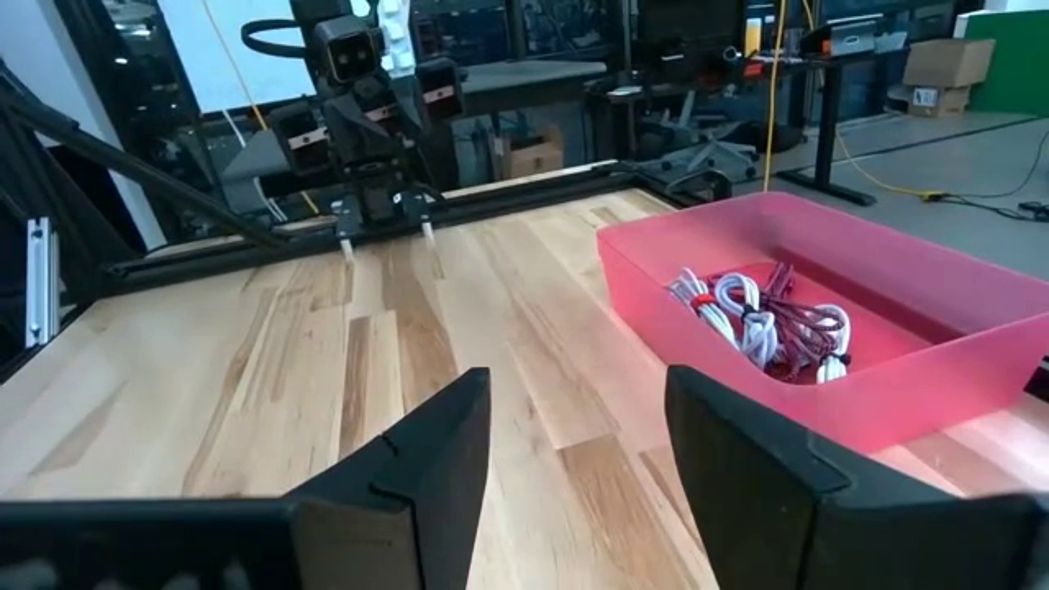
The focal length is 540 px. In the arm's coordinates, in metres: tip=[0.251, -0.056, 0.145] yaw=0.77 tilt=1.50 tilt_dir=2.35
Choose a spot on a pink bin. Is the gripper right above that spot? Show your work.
Pink bin: pixel (948, 313)
Where the gripper would land: below the picture
Offset right in the picture ≈ 0.257 m
Offset up in the picture ≈ 0.229 m
Picture right, in the arm's axes = (cos(yaw), sin(yaw)) = (cos(0.77), sin(0.77)) = (0.718, 0.696)
Picture up, in the arm's axes = (-sin(yaw), cos(yaw)) = (-0.696, 0.718)
Move = offset right · picture right + offset up · picture up = 0.257 · (0.718, 0.696) + 0.229 · (-0.696, 0.718) = (0.025, 0.343) m
Target = tip + move = (0.251, -0.056) + (0.025, 0.343) = (0.276, 0.287) m
Distance to move = √(0.025² + 0.343²) = 0.344 m
Lined up (within 0.02 m)? 0.344 ≥ 0.02, so no
